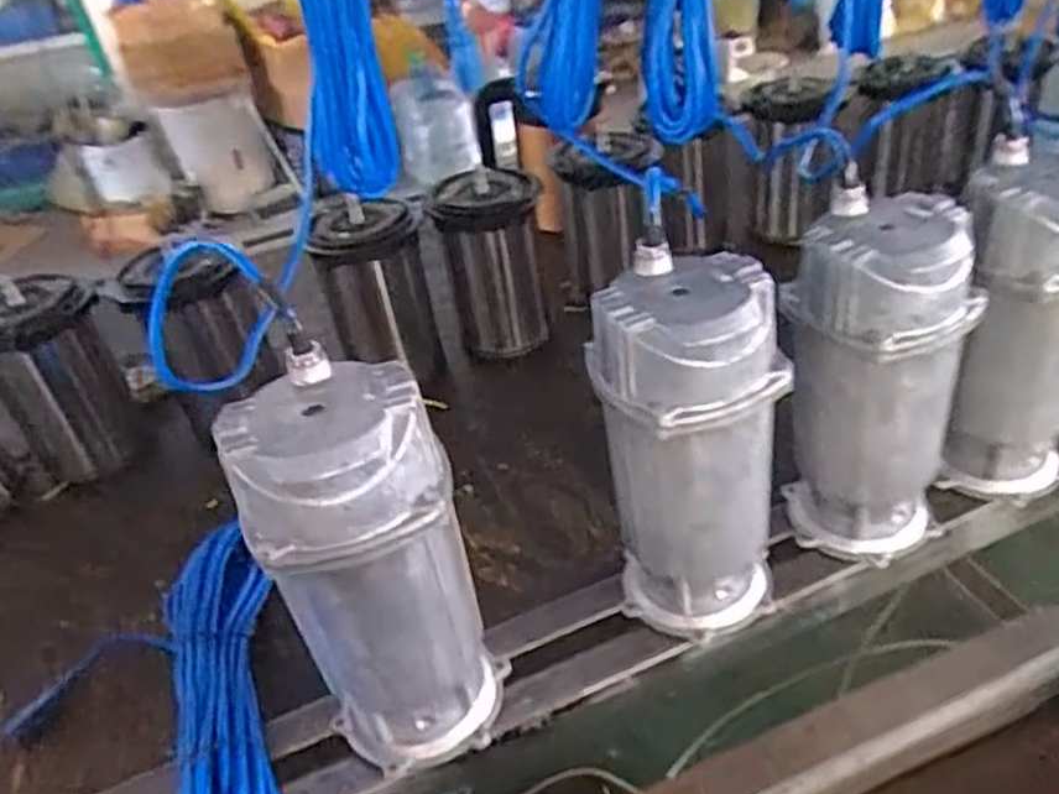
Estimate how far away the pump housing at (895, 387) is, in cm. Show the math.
Endpoints: (915, 194), (825, 554)
Physical size ≈ 31.2 cm
Apparent size = √((915 − 825)² + (554 − 194)²) = 371 px
Focal length ≈ 860 px
Depth = focal length × physical size / apparent size = 860 × 31.2 / 371 = 72.3 cm
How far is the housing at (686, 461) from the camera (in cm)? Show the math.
Endpoints: (658, 241), (722, 630)
Physical size ≈ 30.7 cm
Apparent size = √((722 − 658)² + (630 − 241)²) = 394 px
Depth = focal length × physical size / apparent size = 860 × 30.7 / 394 = 67.0 cm
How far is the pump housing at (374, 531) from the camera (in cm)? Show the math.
Endpoints: (289, 349), (427, 765)
Physical size ≈ 30.8 cm
Apparent size = √((427 − 289)² + (765 − 349)²) = 438 px
Depth = focal length × physical size / apparent size = 860 × 30.8 / 438 = 60.5 cm
